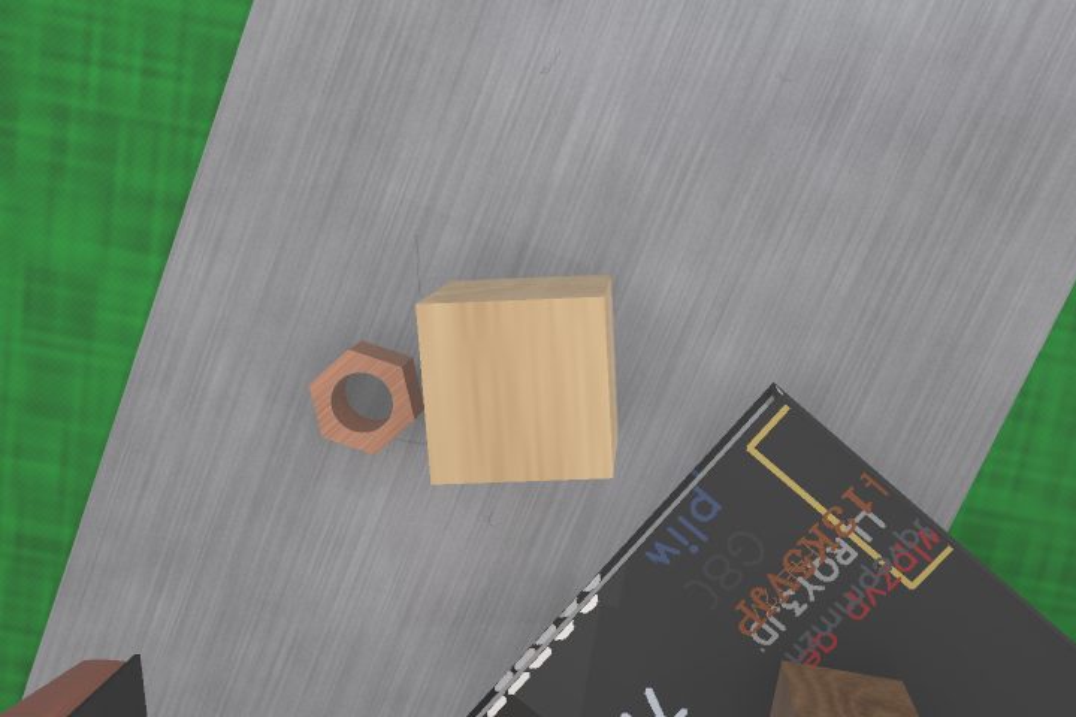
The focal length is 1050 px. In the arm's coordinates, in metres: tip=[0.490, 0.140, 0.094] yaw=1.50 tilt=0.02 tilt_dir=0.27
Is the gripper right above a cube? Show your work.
Cube: pixel (519, 380)
Spot straight below the gripper: (643, 337)
Error right in the picture ≈ -0.029 m
Error up in the picture ≈ -0.002 m
Picture right, in the arm's axes = (cos(yaw), sin(yaw)) = (cos(1.50), sin(1.50)) = (0.071, 0.997)
Picture up, in the arm's axes = (-sin(yaw), cos(yaw)) = (-0.997, 0.071)
Move = error right × picture right + error up × picture up = -0.029 × (0.071, 0.997) + (-0.002) × (-0.997, 0.071) = (0.000, -0.029) m
New position = tip + move = (0.490, 0.140) + (0.000, -0.029) = (0.490, 0.111) m
Distance to move = √(0.000² + (-0.029)²) = 0.029 m
Lined up (within 0.02 m)? 0.029 ≥ 0.02, so no
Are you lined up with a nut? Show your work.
Nut: pixel (345, 417)
Spot straight below the gripper: (643, 337)
Error right in the picture ≈ -0.082 m
Error up in the picture ≈ -0.019 m
Picture right, in the arm's axes = (cos(yaw), sin(yaw)) = (cos(1.50), sin(1.50)) = (0.071, 0.997)
Picture up, in the arm's axes = (-sin(yaw), cos(yaw)) = (-0.997, 0.071)
Move = error right × picture right + error up × picture up = -0.082 × (0.071, 0.997) + (-0.019) × (-0.997, 0.071) = (0.013, -0.083) m
New position = tip + move = (0.490, 0.140) + (0.013, -0.083) = (0.503, 0.057) m
Distance to move = √(0.013² + (-0.083)²) = 0.084 m
Lined up (within 0.02 m)? 0.084 ≥ 0.02, so no
